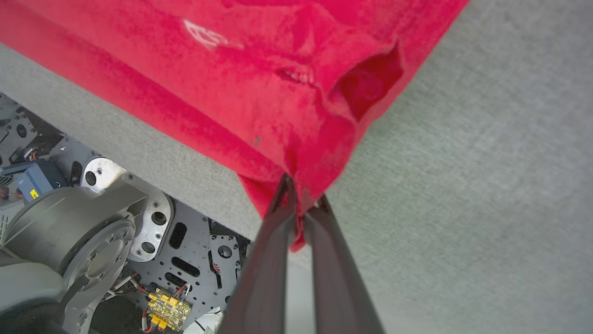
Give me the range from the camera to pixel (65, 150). Around 37.1 cm.
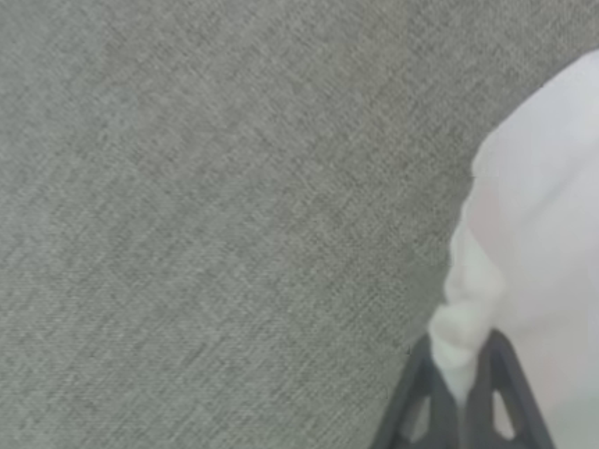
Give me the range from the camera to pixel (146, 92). Around 18.8 cm.
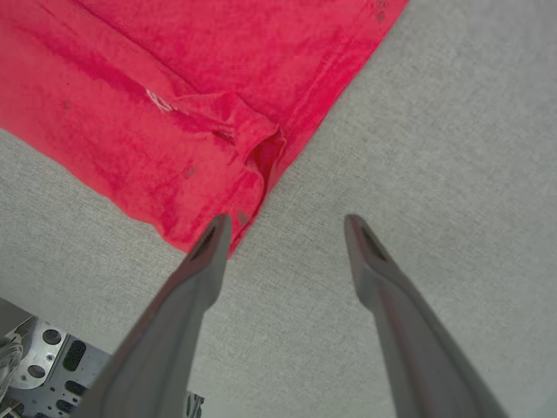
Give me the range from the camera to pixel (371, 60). Around 15.7 cm.
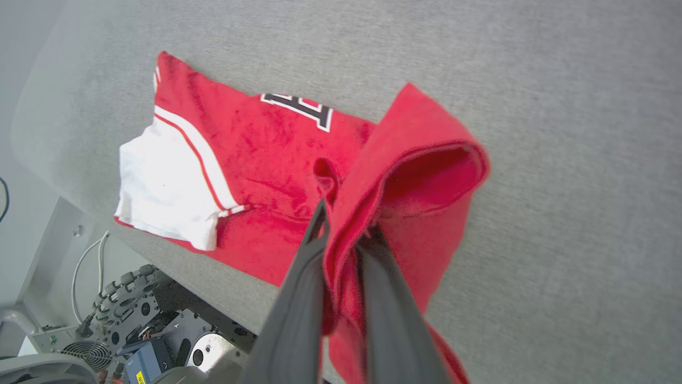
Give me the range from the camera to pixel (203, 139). Around 22.6 cm.
